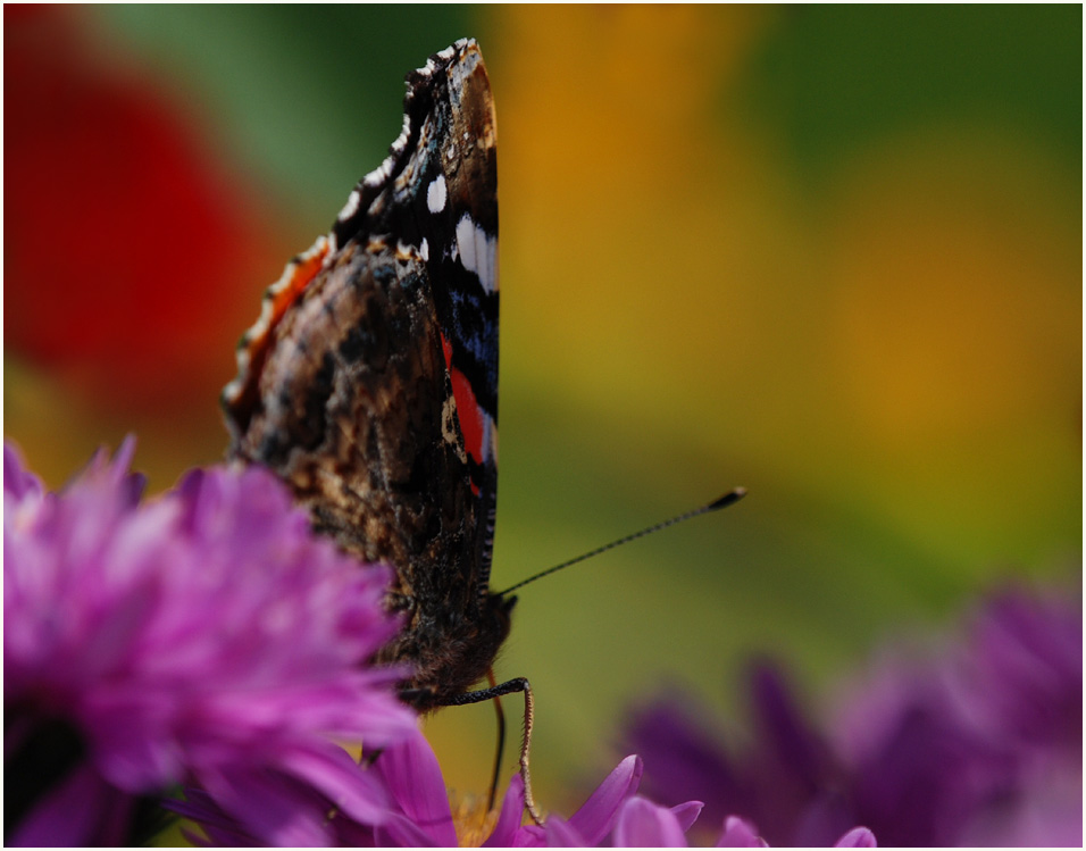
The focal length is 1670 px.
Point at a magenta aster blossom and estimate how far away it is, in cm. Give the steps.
Location: (436, 819)
Edge pixels: (175, 808), (868, 831)
Span in the image = √((868 - 175)² + (831 - 808)²) = 693 px
Real span ≈ 3.5 cm
Depth = focal length × real span / span in the image = 1670 × 3.5 / 693 = 8.4 cm
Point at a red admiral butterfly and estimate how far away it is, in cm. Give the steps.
Location: (404, 386)
Edge pixels: (410, 74), (535, 818)
Span in the image = √((535 - 410)² + (818 - 74)²) = 754 px
Real span ≈ 4.5 cm
Depth = focal length × real span / span in the image = 1670 × 4.5 / 754 = 10.0 cm
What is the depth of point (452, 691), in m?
0.097
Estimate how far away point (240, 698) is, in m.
0.070
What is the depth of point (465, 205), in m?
0.101
